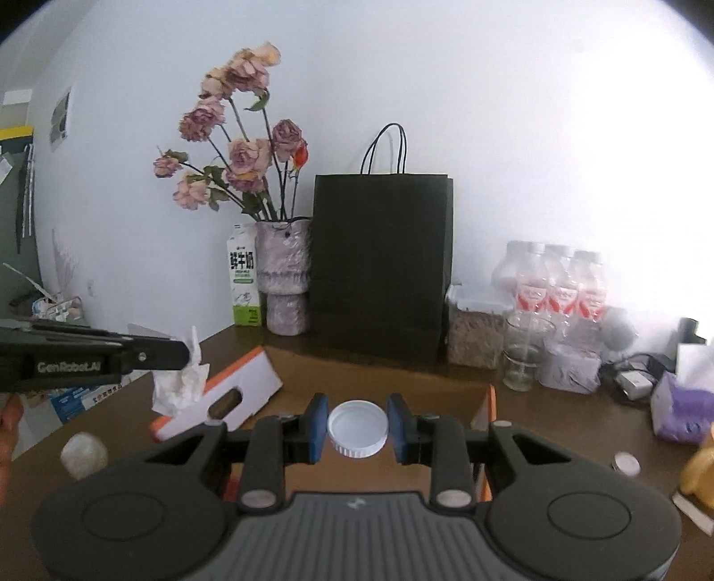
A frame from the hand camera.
What's the range from the camera to the tissue at column 179, row 385?
A) 36.2 centimeters
B) 19.1 centimeters
C) 5.3 centimeters
D) 10.0 centimeters

B)

quick check: the white plastic lid at column 358, row 427 or the point at column 467, row 481 closer to cam?
A) the white plastic lid at column 358, row 427
B) the point at column 467, row 481

B)

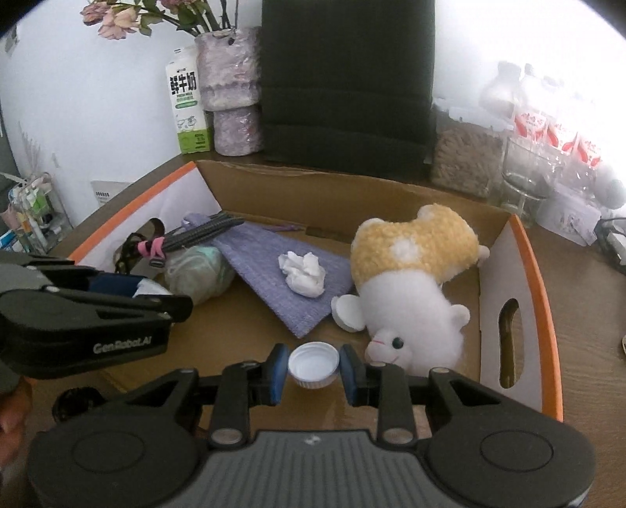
What's the range from the camera to the small white cap at column 313, row 365?
A) 7.4 centimeters
B) 14.3 centimeters

B)

quick check: the point at column 308, row 272 or the point at column 387, row 307 closer to cam?
A) the point at column 308, row 272
B) the point at column 387, row 307

B)

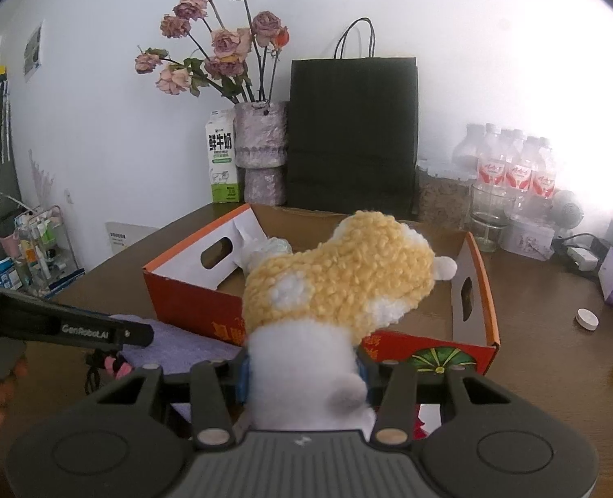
What's the range from the camera to the box at column 189, row 304?
A) 15.6 centimeters
B) 26.7 centimeters

B)

quick check: the black paper bag at column 352, row 133 or the point at column 391, row 283 closer to cam?
A) the point at column 391, row 283
B) the black paper bag at column 352, row 133

A)

